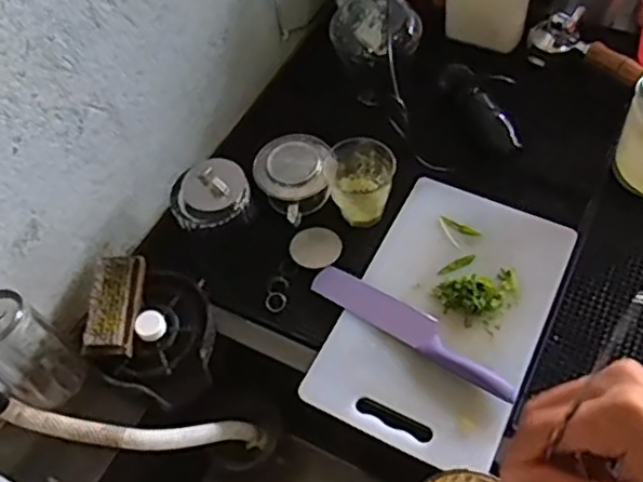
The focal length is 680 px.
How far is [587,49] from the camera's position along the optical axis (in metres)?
0.839

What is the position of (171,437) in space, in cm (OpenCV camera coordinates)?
(-14.1, 18.4, 67.8)

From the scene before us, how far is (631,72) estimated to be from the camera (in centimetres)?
81.2

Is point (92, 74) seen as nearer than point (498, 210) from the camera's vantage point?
Yes

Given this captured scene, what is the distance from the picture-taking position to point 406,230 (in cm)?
76.1

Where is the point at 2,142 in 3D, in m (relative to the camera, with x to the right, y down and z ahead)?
(-0.265, -0.085, 0.583)

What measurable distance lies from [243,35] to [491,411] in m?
0.516

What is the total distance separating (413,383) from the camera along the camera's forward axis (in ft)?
2.202

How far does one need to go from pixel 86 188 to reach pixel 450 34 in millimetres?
521

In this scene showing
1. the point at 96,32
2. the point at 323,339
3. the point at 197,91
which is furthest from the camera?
the point at 197,91

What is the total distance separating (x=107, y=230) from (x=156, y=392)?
0.599ft

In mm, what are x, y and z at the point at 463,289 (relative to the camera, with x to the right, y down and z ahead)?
(146, 48, 700)

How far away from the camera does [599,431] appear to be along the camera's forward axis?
33.4 cm

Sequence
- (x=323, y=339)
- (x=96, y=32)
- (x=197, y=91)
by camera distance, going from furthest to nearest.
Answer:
(x=197, y=91) → (x=323, y=339) → (x=96, y=32)

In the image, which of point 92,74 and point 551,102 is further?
point 551,102

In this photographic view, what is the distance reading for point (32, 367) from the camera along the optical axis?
0.647 metres

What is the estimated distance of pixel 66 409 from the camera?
2.247 feet

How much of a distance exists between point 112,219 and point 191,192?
0.098 metres

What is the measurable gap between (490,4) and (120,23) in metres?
0.469

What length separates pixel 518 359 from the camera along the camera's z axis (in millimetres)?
671

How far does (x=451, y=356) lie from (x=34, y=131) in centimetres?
43.3

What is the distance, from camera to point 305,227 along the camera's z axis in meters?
0.786

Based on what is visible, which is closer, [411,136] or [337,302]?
[337,302]
